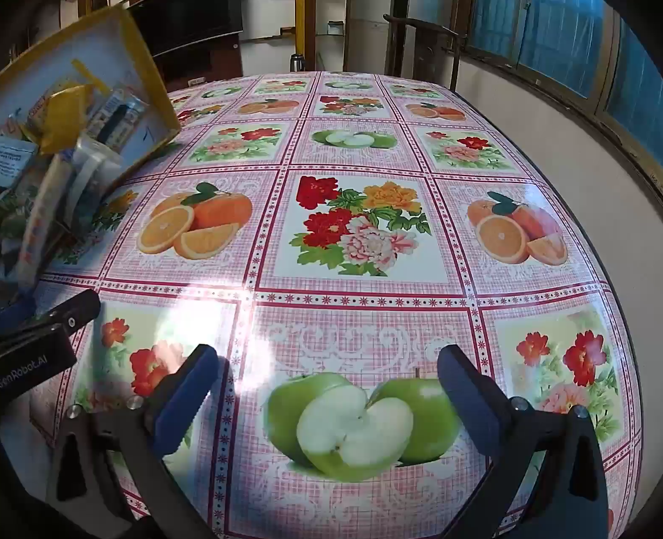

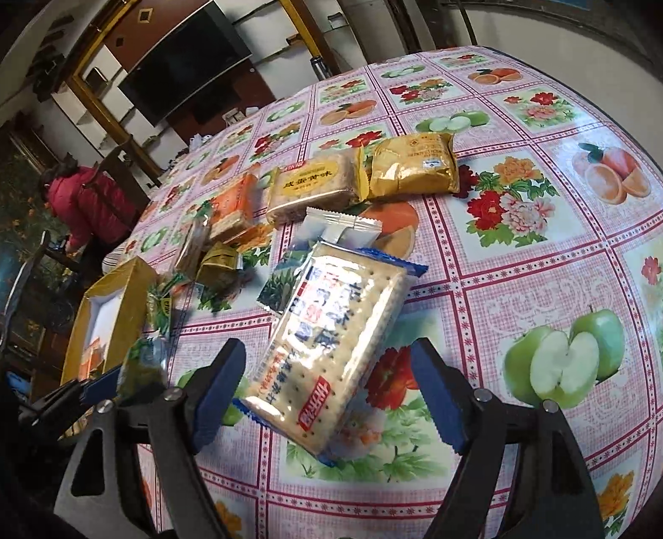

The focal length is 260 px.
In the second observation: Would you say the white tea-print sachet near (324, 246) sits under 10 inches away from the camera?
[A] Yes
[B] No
[A] Yes

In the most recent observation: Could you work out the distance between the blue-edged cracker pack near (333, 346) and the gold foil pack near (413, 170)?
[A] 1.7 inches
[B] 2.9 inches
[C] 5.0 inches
[C] 5.0 inches

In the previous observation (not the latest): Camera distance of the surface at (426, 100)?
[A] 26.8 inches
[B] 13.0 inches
[B] 13.0 inches

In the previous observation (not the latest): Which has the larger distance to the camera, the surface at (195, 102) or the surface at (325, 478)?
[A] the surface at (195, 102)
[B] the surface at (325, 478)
[A] the surface at (195, 102)

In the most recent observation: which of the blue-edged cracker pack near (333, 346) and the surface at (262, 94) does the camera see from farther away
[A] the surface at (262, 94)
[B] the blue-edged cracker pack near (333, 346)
[A] the surface at (262, 94)

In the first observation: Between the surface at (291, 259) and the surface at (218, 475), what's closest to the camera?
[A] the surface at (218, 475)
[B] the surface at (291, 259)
[A] the surface at (218, 475)

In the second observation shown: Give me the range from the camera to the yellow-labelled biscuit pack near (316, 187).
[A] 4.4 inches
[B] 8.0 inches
[B] 8.0 inches

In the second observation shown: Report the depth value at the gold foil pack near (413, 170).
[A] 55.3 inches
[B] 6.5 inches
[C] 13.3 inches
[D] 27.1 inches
[B] 6.5 inches

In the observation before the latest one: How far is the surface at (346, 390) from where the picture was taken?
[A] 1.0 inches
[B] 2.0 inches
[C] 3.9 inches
[C] 3.9 inches

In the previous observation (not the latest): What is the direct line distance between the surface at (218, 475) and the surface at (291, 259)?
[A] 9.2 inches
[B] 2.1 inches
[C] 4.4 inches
[C] 4.4 inches

